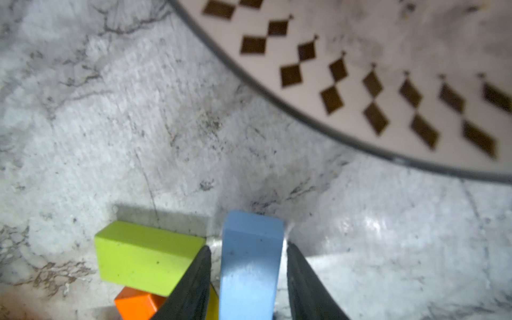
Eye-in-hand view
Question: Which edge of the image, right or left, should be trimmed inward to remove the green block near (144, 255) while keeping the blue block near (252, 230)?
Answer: left

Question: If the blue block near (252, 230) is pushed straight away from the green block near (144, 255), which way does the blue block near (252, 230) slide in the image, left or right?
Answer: right

